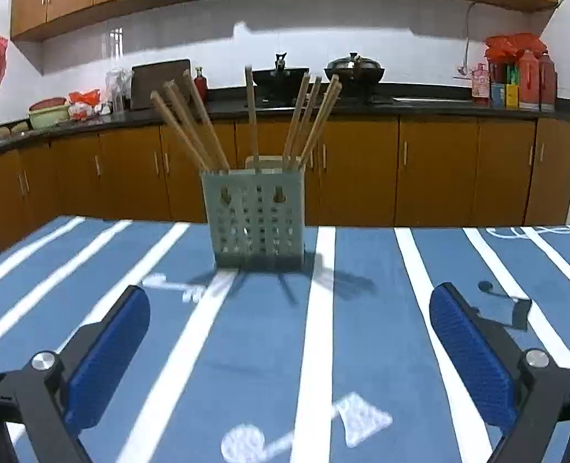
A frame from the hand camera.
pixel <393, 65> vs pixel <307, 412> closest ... pixel <307, 412>
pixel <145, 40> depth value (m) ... 1.84
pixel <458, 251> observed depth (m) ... 0.48
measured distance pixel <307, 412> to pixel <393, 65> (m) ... 2.03
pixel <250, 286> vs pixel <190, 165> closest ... pixel <250, 286>
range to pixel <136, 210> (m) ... 1.70
